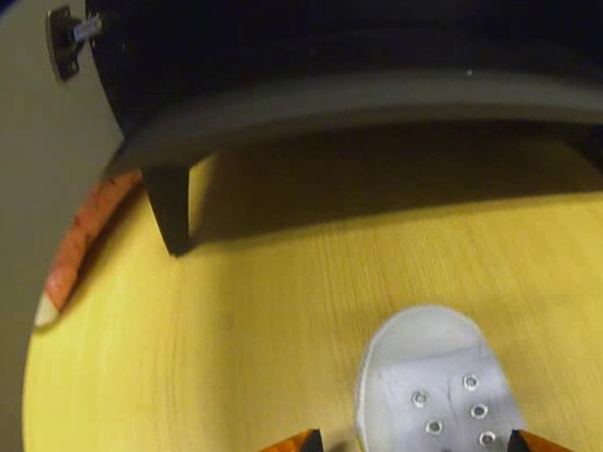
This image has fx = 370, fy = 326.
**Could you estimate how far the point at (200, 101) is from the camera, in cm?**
26.4 centimeters

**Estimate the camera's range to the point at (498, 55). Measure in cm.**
27.6 centimeters

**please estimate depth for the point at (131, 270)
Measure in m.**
0.306 meters

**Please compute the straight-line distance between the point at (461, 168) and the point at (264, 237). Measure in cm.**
20.0 centimeters

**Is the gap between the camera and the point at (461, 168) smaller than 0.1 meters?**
no

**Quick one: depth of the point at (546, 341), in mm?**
187 millimeters

